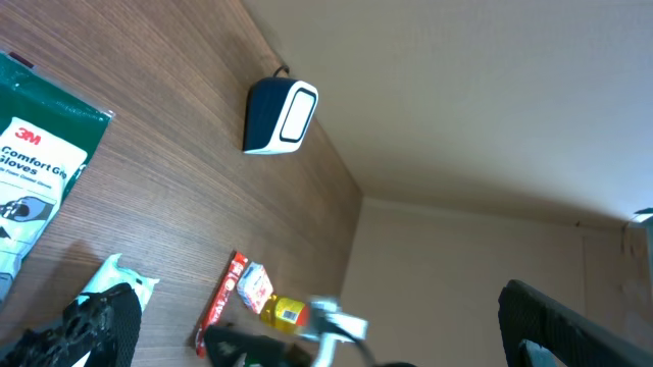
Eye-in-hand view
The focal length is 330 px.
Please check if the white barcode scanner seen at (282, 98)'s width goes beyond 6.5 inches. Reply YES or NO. NO.
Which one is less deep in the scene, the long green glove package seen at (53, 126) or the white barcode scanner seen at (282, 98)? The long green glove package.
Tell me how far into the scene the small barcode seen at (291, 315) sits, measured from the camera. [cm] ~60.7 centimetres.
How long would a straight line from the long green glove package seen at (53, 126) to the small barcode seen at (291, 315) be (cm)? ~47.4 centimetres.
